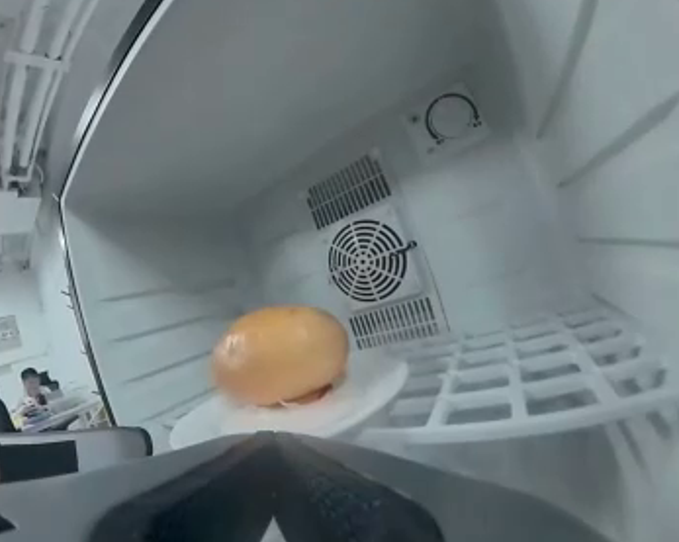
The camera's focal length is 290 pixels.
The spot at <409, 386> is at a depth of 171 mm.
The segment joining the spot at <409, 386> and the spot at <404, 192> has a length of 176 mm.
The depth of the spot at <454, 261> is 262 mm.
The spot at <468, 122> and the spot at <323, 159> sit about 144 mm from each other.
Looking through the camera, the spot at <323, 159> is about 305 mm away.
